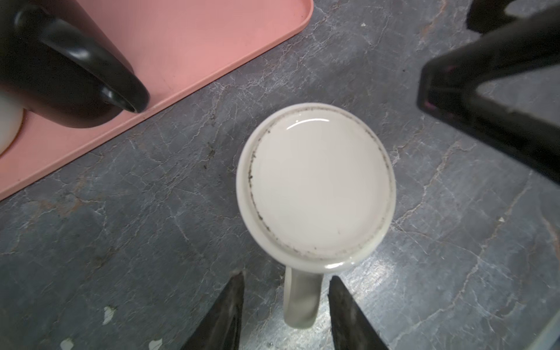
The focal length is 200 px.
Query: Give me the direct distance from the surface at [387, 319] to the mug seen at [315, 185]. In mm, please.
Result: 139 mm
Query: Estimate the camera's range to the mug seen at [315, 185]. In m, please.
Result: 0.093 m
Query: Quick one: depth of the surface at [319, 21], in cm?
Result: 22.1 cm
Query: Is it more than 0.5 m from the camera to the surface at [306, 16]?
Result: no
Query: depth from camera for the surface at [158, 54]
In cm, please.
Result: 19.3 cm
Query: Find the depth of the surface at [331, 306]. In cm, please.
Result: 8.9 cm
